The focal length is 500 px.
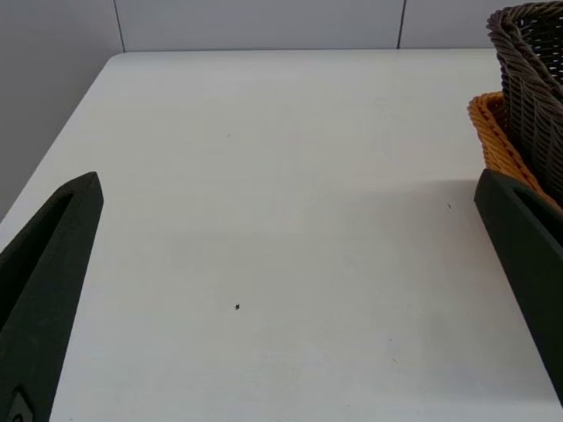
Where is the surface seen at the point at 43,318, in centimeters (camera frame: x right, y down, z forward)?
(-4.1, 1.8, 8.4)

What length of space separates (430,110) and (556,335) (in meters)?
0.529

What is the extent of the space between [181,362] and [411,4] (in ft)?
1.893

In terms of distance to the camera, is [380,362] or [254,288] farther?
[254,288]

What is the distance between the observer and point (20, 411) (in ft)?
0.240

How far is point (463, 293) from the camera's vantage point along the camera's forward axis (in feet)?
1.244

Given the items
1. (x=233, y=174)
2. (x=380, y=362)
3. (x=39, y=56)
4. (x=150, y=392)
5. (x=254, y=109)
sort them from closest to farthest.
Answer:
(x=150, y=392), (x=380, y=362), (x=233, y=174), (x=254, y=109), (x=39, y=56)

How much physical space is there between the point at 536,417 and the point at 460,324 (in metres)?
0.074

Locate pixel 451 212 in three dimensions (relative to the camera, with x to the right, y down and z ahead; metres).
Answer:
(0.150, 0.002, 0.451)

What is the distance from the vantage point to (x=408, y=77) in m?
0.657

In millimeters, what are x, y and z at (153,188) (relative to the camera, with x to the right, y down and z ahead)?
(-122, -21, 470)

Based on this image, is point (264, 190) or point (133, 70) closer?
point (264, 190)

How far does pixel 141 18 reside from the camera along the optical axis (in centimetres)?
69.3

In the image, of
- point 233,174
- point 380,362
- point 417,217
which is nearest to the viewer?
point 380,362

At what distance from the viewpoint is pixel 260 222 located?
43.7cm

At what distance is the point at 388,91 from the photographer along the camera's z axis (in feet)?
2.054

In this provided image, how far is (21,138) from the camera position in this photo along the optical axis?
81.7 cm

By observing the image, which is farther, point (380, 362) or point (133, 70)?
point (133, 70)

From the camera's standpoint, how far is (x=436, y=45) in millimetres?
724

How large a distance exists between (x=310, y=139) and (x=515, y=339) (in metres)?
0.283

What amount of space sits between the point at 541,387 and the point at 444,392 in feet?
0.204

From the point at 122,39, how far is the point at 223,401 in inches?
22.81

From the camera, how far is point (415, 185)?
480 millimetres
